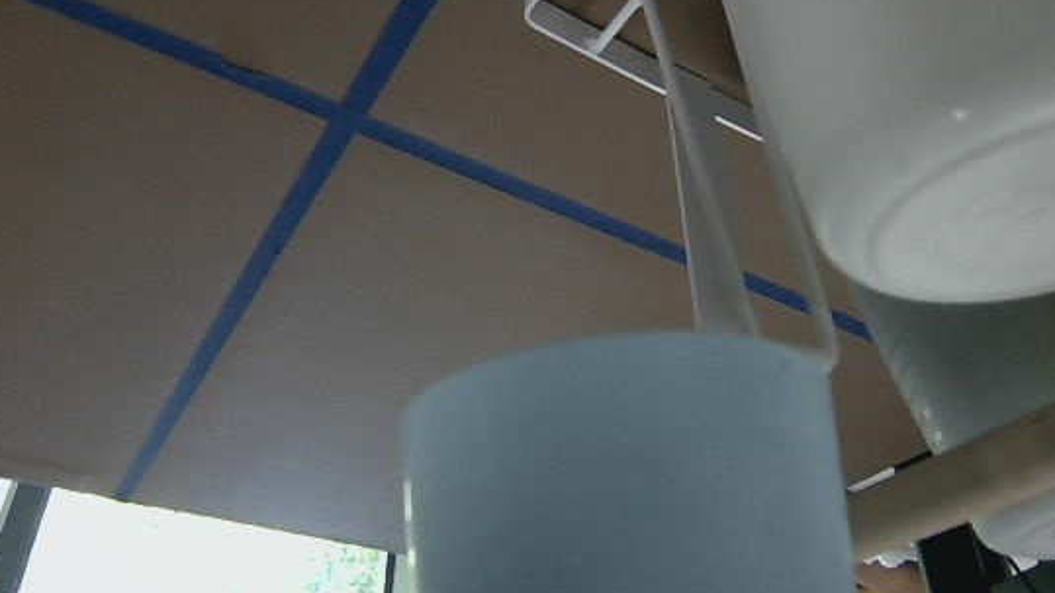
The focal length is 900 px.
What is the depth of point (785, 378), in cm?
11.2
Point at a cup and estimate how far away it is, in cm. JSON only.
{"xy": [633, 560], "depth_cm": 9.6}
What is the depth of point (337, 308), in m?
0.418
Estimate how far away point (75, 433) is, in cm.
51.5
